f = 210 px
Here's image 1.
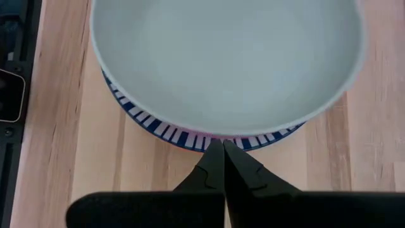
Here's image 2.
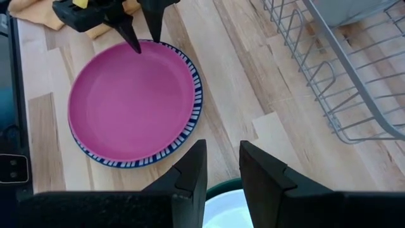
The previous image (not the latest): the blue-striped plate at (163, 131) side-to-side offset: 4.5 cm left
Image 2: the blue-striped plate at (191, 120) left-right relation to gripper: left
